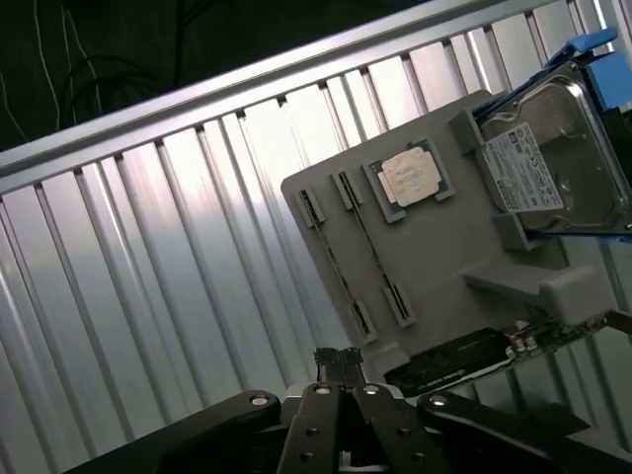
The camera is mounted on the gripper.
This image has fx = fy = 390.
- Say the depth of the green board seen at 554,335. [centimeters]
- 28.7 cm
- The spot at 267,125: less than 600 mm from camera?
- yep
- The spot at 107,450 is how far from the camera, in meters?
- 0.361 m
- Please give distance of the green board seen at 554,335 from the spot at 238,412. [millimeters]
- 277 mm
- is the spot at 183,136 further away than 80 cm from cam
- nope
